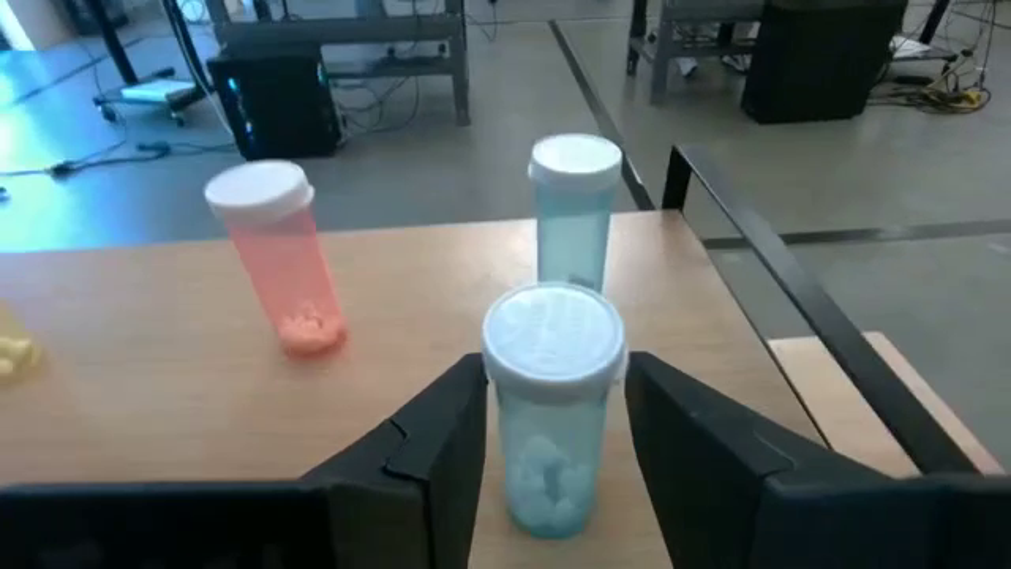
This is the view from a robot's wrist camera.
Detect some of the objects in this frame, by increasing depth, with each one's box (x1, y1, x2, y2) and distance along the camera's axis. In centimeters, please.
1. pink pill bottle: [205, 161, 346, 357], 13.5 cm
2. black computer case: [207, 46, 343, 160], 249.8 cm
3. gray metal cart: [205, 0, 471, 126], 276.3 cm
4. black computer case: [741, 0, 907, 123], 282.2 cm

